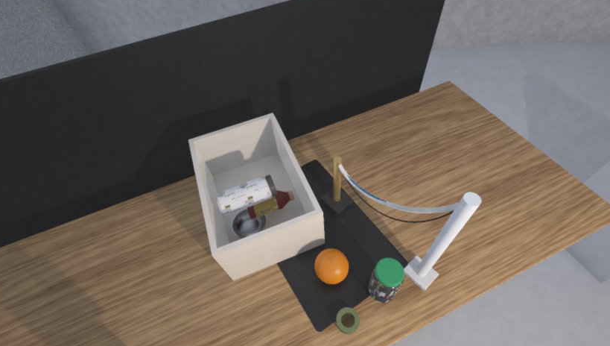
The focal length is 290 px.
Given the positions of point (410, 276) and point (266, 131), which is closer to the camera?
point (410, 276)

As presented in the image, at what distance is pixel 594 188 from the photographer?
137.0cm

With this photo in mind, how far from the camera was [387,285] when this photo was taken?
0.60 m

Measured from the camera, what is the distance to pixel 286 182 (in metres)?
0.94

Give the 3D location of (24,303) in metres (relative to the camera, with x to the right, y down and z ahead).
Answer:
(-0.738, 0.343, 0.771)

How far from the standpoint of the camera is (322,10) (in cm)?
91.8

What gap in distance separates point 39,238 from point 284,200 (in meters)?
0.76

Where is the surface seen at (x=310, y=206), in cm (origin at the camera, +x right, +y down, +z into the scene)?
(1.5, 8.3, 72.4)

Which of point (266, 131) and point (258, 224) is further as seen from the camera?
point (266, 131)

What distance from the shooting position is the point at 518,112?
2.29 metres

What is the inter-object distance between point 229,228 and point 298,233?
25.7 cm

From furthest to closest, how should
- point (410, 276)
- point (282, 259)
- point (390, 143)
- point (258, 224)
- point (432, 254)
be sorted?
point (390, 143) > point (258, 224) > point (282, 259) > point (410, 276) > point (432, 254)

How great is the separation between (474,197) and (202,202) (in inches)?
22.65

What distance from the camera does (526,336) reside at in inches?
54.90

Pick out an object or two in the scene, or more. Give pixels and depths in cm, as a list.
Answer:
- bowl (246, 224): 85.1 cm
- jar (246, 194): 74.3 cm

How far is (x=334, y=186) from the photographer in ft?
2.67

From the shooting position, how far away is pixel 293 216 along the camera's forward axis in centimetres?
86.0

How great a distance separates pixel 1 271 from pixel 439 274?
119.7cm
